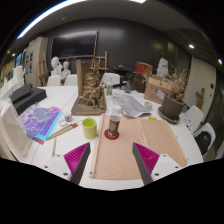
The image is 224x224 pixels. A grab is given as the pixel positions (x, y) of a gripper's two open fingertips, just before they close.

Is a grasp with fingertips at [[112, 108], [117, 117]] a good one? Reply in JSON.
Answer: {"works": true}

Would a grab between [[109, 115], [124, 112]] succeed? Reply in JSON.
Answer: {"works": true}

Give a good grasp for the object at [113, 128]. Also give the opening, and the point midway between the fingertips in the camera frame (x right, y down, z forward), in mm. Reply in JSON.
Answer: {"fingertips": [[109, 112], [122, 114]], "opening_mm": 62, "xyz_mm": [18, 10, 422]}

